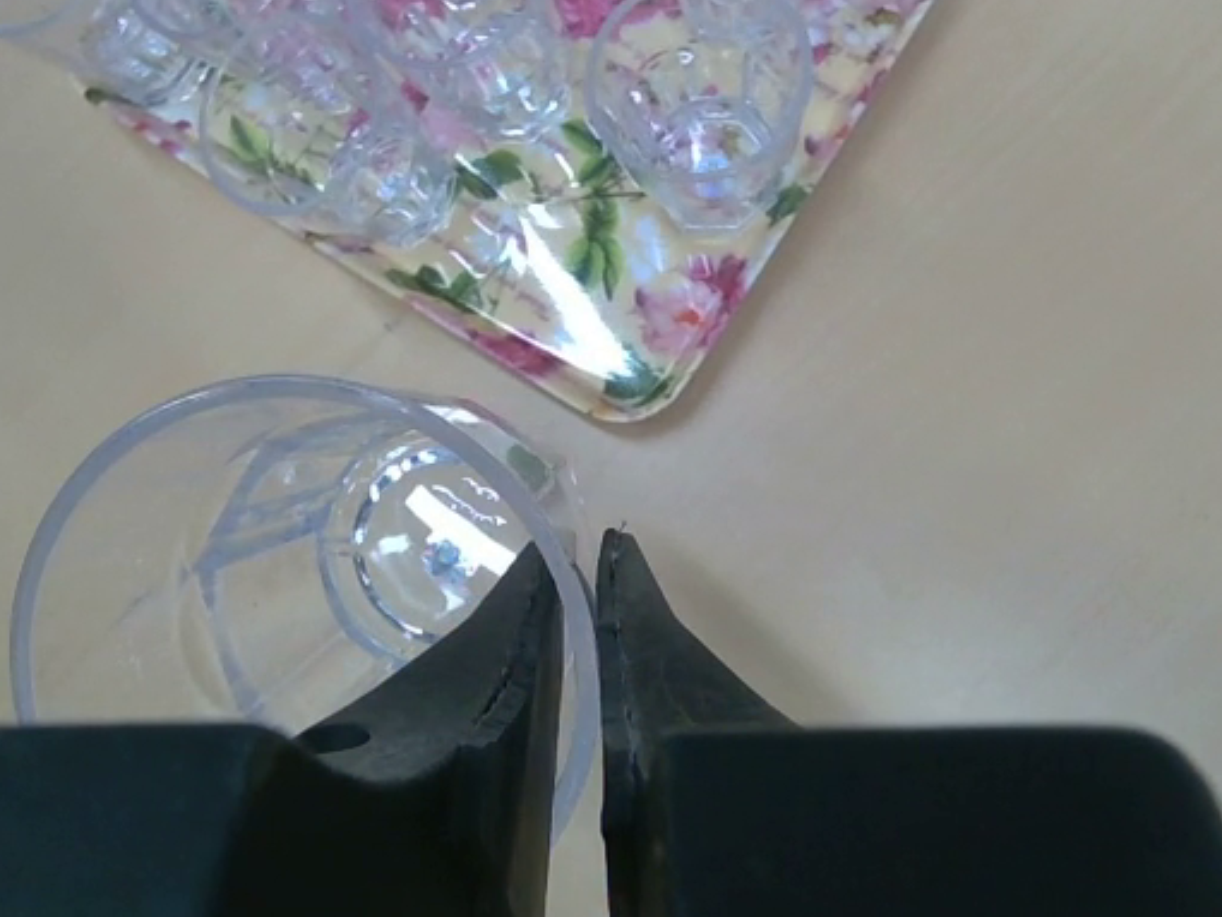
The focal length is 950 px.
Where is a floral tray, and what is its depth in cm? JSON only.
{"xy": [560, 272], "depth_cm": 33.8}
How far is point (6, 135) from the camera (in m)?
0.402
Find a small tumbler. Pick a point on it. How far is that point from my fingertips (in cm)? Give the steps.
Where the fingertips would meet: at (583, 557), depth ≈ 14.9 cm
Small tumbler: at (699, 78), depth ≈ 33.8 cm
Forward = object depth − fingertip depth = 33.8 − 14.9 = 18.9 cm
Right of the fingertips ≈ 3.5 cm
Down from the fingertips ≈ -14.6 cm
Distance = √(forward² + right² + down²) = √(18.9² + 3.5² + (-14.6)²) = 24.1 cm
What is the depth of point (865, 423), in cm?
31.2
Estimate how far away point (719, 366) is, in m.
0.325
